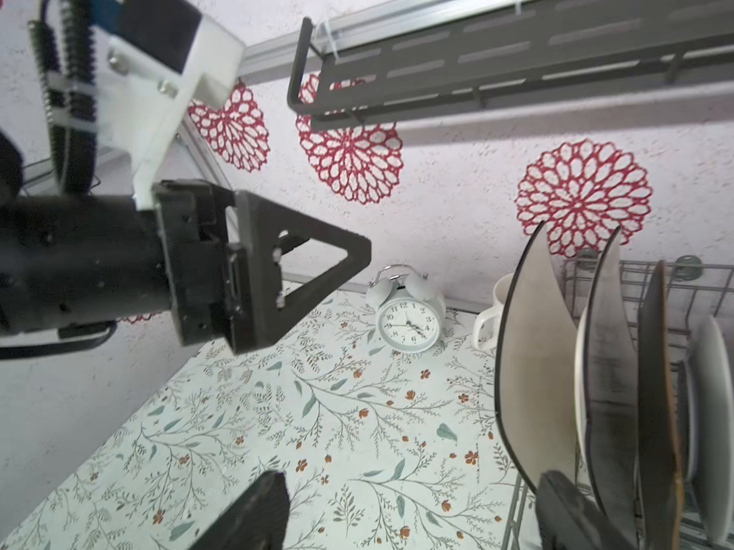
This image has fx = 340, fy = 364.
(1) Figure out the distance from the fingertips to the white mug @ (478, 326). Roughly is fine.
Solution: approx. 43cm
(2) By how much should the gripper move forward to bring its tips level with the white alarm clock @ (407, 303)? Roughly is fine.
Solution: approx. 39cm
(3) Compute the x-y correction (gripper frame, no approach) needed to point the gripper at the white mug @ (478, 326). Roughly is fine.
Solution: right: 10cm and down: 18cm
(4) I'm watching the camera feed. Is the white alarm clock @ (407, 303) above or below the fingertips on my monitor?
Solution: above
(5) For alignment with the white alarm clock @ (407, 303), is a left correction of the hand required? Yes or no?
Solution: yes
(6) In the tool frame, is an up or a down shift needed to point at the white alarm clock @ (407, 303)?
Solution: down
